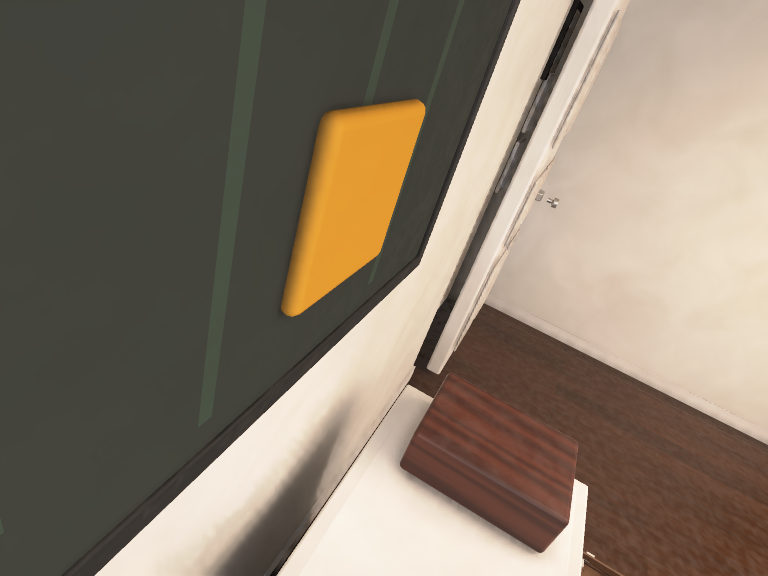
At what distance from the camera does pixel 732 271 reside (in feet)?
8.869

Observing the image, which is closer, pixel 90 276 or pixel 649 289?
pixel 90 276

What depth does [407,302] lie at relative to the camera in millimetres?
1482

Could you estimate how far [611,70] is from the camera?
257.7 cm

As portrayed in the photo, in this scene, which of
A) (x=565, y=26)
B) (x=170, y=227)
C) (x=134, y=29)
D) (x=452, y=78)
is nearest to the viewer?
(x=134, y=29)

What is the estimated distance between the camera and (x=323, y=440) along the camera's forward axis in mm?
1313

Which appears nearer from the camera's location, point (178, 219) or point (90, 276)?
point (90, 276)

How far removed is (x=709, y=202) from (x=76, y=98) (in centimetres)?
315.4

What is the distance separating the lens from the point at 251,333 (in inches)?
14.89

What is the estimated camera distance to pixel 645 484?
238.7 cm

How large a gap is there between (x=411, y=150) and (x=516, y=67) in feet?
3.323

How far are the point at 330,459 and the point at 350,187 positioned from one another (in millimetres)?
1360

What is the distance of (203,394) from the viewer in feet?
1.160

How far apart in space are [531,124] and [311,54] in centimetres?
212.6

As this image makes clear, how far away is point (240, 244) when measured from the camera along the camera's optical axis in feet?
0.997

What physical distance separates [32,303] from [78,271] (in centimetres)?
2.1

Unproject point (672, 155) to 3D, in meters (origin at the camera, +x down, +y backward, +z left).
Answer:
(-0.741, -2.609, -1.613)

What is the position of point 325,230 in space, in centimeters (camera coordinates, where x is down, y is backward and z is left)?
(-4.6, -37.4, 4.7)

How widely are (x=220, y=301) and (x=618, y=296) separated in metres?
3.167

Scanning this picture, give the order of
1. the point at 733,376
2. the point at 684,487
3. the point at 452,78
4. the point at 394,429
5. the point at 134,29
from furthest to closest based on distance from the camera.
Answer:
the point at 733,376 > the point at 684,487 > the point at 394,429 > the point at 452,78 > the point at 134,29

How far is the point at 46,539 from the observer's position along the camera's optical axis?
26.7cm

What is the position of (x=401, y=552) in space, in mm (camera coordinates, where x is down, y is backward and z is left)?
(527, -930, -35)
